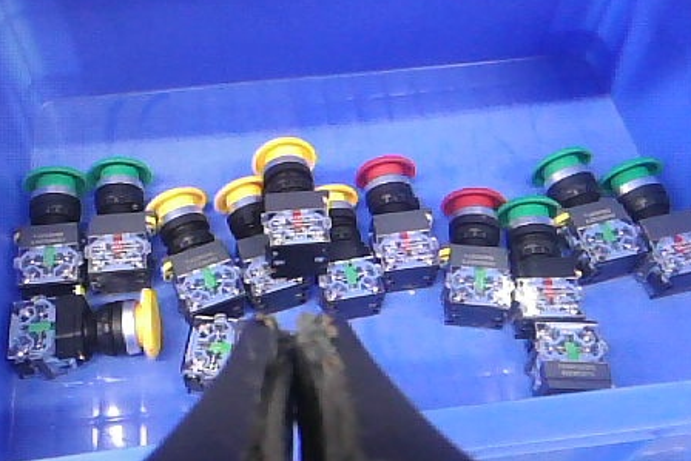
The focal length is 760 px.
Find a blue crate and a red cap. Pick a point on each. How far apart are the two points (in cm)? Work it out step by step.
Blue crate: pixel (477, 16), depth ~ 51.0 cm
Red cap: pixel (463, 198), depth ~ 44.9 cm
Difference across the image ~ 12.4 cm
Depth difference = 51.0 - 44.9 = 6.1 cm
Straight-line distance = sqrt(difference across the image**2 + depth difference**2) = sqrt(12.4**2 + 6.1**2) = 13.8 cm
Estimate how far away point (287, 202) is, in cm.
41.3
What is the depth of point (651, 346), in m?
0.42
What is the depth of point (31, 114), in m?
0.50
